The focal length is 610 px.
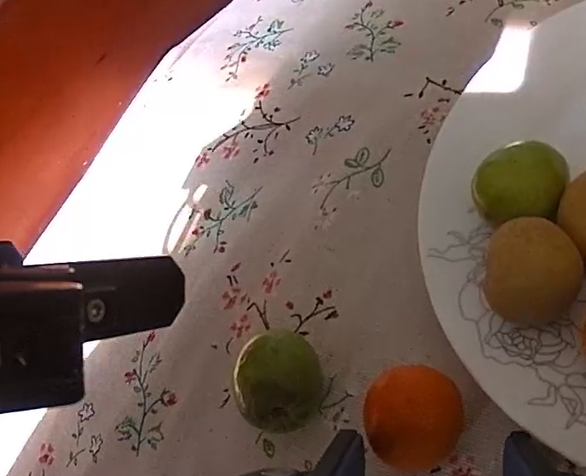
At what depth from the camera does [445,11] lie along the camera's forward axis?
280mm

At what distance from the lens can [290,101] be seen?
29.6 centimetres

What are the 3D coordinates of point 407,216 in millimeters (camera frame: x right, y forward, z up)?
(42, 222, 8)

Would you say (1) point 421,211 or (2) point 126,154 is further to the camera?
(2) point 126,154

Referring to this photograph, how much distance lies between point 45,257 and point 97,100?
3.99 inches

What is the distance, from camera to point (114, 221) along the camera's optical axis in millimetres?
320

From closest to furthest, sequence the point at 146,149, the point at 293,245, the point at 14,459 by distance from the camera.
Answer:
the point at 293,245, the point at 14,459, the point at 146,149

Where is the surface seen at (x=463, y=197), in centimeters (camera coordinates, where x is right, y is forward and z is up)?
(5.6, 19.8, 1.4)

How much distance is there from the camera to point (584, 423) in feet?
0.449

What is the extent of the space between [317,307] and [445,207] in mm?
58

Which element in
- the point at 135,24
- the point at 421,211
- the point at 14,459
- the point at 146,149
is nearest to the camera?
the point at 421,211

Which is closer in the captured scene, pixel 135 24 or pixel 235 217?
pixel 235 217

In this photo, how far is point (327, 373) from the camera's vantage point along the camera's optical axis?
0.202 meters

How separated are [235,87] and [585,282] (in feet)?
0.730

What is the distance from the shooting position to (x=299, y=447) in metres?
0.192

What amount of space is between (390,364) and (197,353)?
0.083 m

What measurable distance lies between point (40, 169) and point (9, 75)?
0.061 meters

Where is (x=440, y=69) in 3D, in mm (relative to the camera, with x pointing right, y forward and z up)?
(61, 256, 74)

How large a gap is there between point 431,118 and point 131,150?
18.7 centimetres

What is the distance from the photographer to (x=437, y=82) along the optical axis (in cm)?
25.3

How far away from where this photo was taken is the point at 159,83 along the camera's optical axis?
1.220 feet

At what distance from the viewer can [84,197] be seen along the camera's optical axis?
13.85 inches
